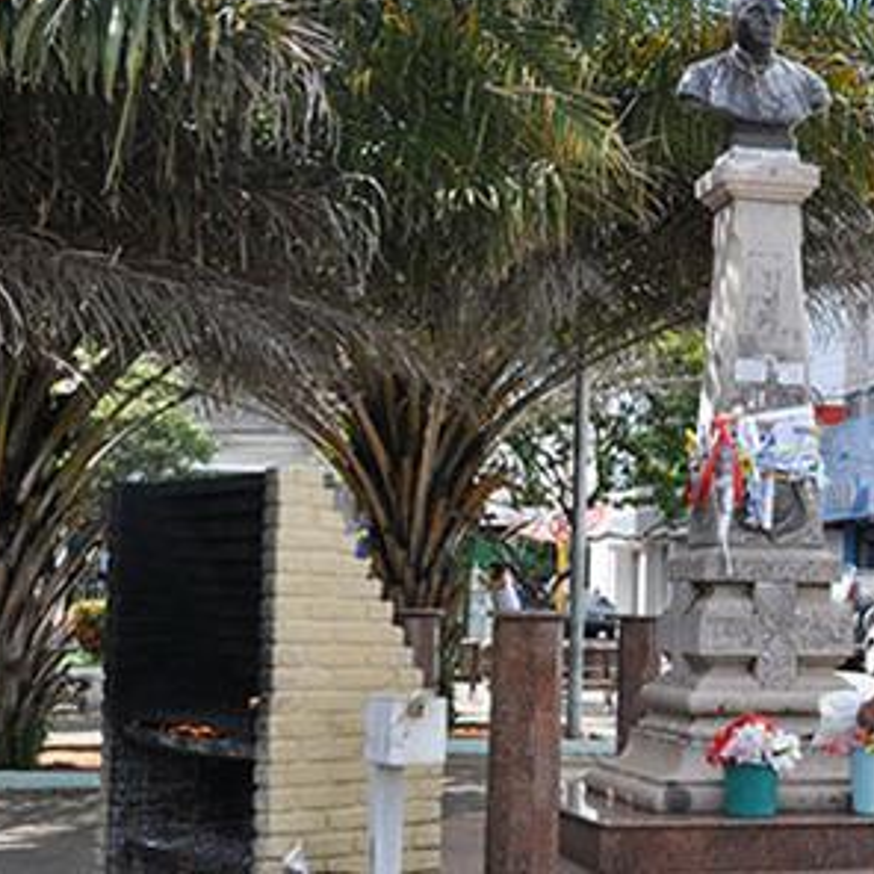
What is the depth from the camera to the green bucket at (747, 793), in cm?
924.2
